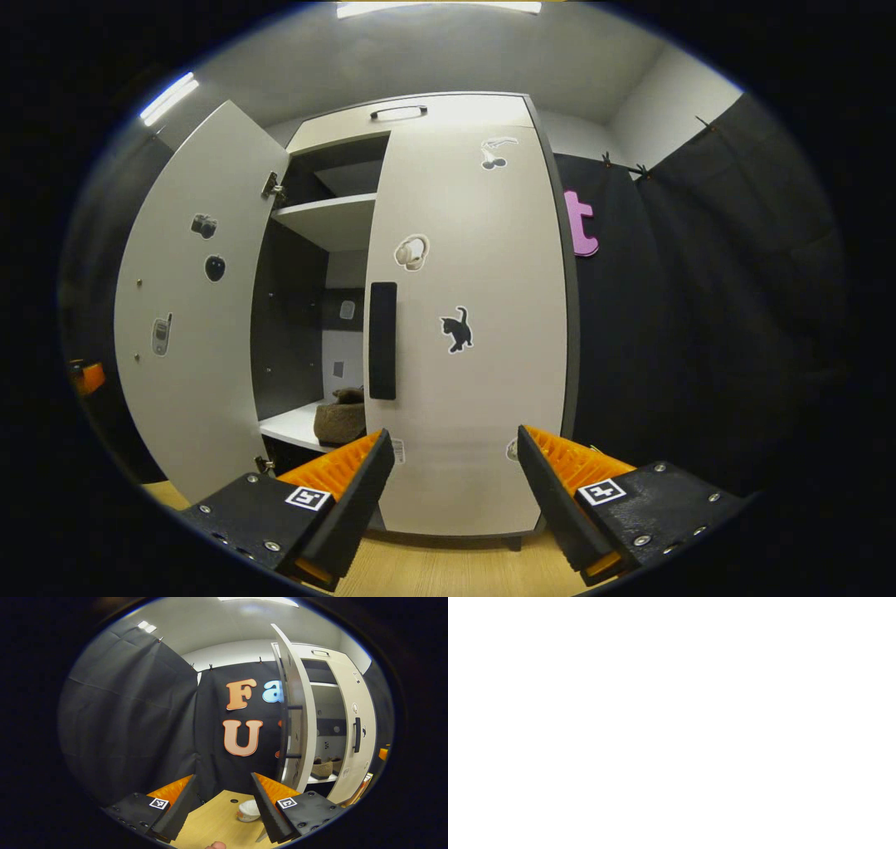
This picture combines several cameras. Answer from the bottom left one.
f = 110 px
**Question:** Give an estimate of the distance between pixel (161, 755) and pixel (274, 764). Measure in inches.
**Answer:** 31.6 inches

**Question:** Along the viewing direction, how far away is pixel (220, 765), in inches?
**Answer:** 37.0 inches

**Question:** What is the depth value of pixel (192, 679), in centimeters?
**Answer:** 96.0 centimeters

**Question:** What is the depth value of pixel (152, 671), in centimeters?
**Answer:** 52.5 centimeters

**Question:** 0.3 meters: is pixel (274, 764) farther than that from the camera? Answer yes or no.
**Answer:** Yes

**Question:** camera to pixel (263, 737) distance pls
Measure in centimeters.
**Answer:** 78.1 centimeters

